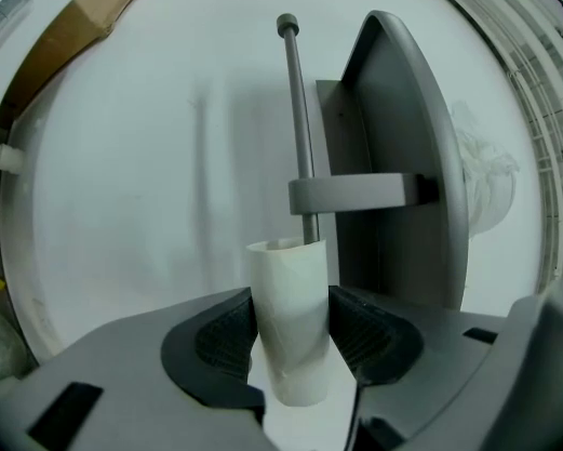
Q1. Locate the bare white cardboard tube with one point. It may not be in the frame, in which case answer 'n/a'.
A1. x=292, y=308

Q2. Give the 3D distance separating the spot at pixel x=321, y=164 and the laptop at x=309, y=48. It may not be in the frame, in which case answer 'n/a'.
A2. n/a

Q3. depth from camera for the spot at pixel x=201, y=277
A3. Approximately 179 mm.

